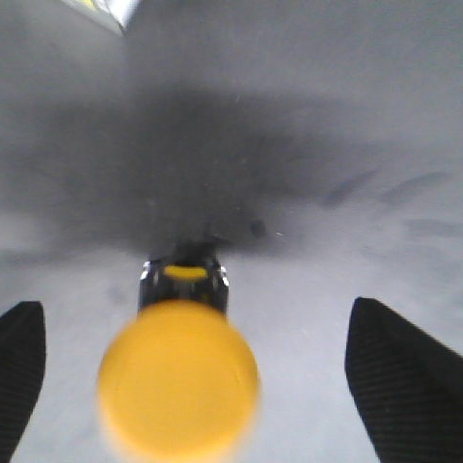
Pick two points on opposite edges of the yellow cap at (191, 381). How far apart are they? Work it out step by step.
Physical span ≈ 3.7 cm
Endpoints: (98, 381), (258, 381)
Span in pixels = 258 - 98 = 160 px
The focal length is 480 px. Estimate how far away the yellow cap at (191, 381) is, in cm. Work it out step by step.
Distance from the camera = focal length × physical span / span in pixels = 480 × 3.7 / 160 = 11.1 cm
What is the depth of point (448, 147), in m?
0.19
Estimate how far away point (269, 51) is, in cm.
18.1
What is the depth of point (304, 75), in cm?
18.2
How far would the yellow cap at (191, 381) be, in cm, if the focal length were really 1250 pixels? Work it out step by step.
Distance from the camera = focal length × physical span / span in pixels = 1250 × 3.7 / 160 = 28.9 cm
